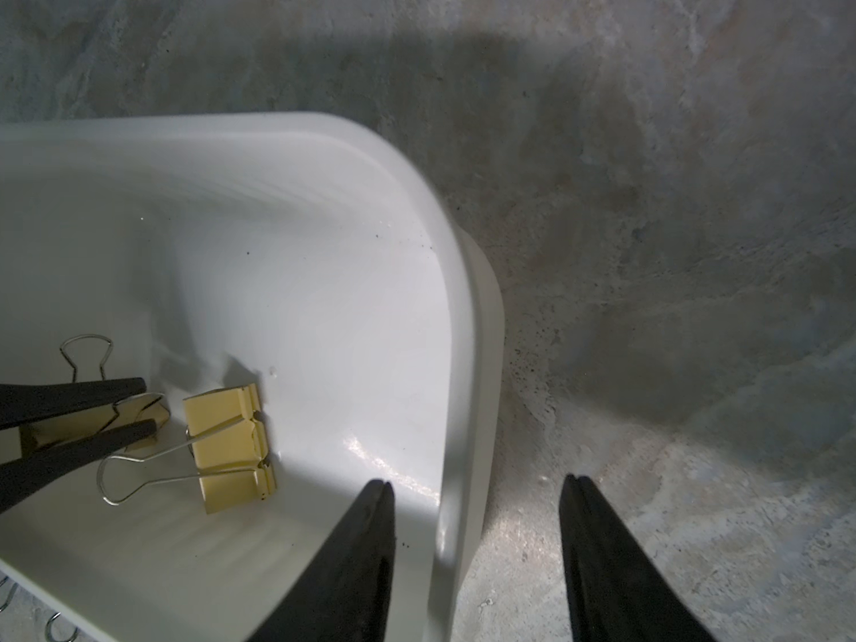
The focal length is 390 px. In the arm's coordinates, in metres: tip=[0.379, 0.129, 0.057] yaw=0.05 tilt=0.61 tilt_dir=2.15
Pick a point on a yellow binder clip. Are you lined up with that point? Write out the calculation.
Yellow binder clip: at (50, 438)
Going straight down, the gripper lands at: (466, 561)
Gap right in the image ≈ -0.205 m
Gap up in the image ≈ 0.013 m
Image right, in the arm's axes = (cos(yaw), sin(yaw)) = (cos(0.05), sin(0.05)) = (0.999, 0.050)
Image up, in the arm's axes = (-sin(yaw), cos(yaw)) = (-0.050, 0.999)
Move = gap right × image right + gap up × image up = -0.205 × (0.999, 0.050) + 0.013 × (-0.050, 0.999) = (-0.205, 0.003) m
Goal = tip + move = (0.379, 0.129) + (-0.205, 0.003) = (0.174, 0.132) m
Length of the move = √((-0.205)² + 0.003²) = 0.205 m
Lined up (within 0.02 m)? 0.205 ≥ 0.02, so no
